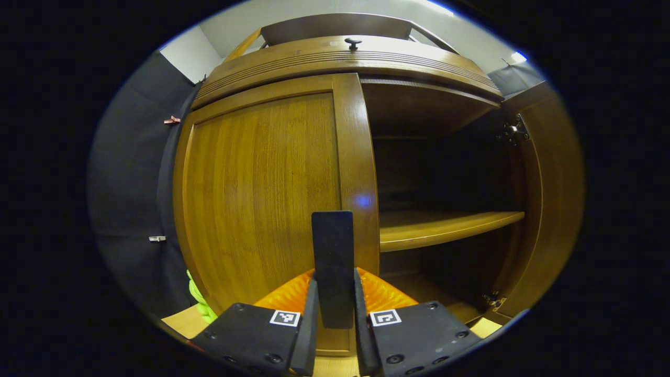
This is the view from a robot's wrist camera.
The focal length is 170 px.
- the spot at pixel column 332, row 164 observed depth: 16.0 centimeters
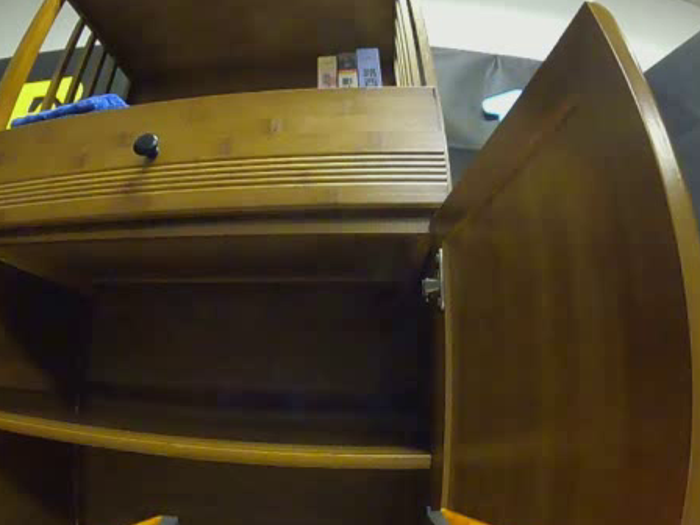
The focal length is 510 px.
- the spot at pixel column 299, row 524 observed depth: 64.2 centimeters
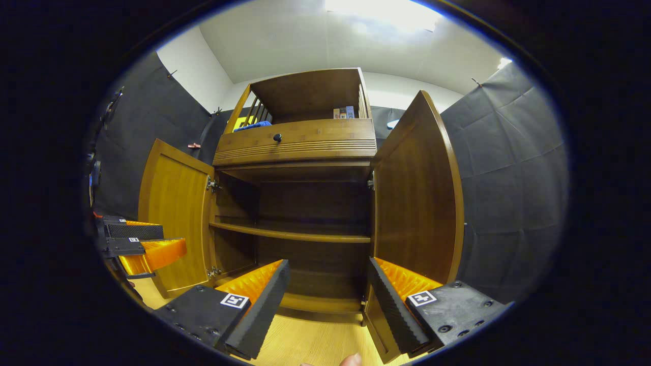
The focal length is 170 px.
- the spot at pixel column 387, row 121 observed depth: 114.4 centimeters
